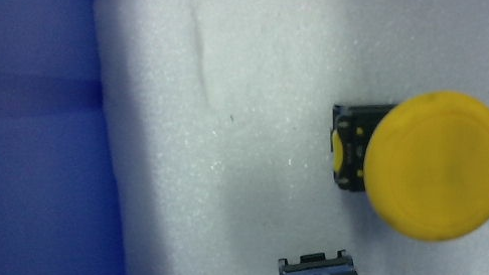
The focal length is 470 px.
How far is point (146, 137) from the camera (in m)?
0.18
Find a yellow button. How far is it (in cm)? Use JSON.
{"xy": [439, 152], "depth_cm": 11.4}
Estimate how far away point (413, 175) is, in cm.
11.5
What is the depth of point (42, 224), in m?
0.14
